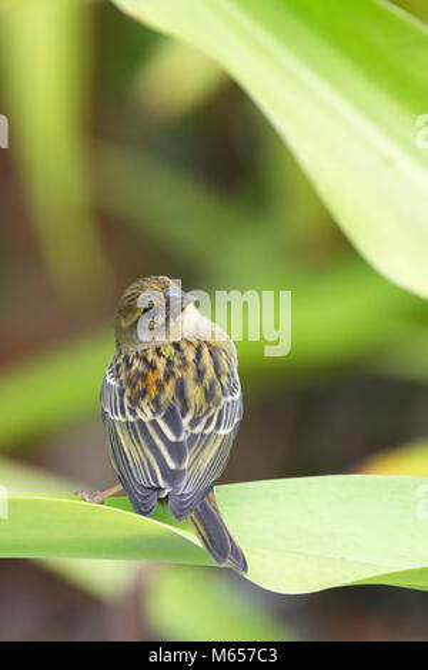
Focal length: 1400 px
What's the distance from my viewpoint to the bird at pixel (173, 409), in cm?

From the lens, the bird at pixel (173, 409) is about 53.7 cm away.

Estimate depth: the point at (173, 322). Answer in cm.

In camera coordinates, the point at (173, 322) has a depth of 58.5 cm.

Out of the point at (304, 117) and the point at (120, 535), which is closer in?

Between the point at (304, 117) and the point at (120, 535), the one more in the foreground is the point at (120, 535).

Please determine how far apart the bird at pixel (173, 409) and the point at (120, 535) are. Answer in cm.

The straight-line distance between the bird at pixel (173, 409) and the point at (120, 535) is 10.3 cm.

